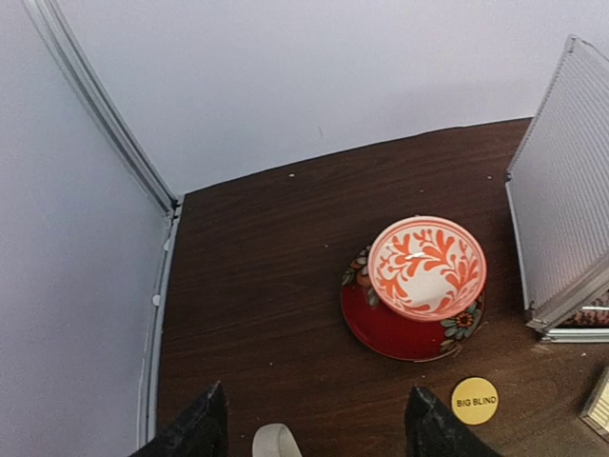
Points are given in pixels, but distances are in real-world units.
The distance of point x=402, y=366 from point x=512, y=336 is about 4.9 inches.
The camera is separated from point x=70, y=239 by 12.7 inches.
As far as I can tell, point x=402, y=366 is 11.7 inches from the camera.
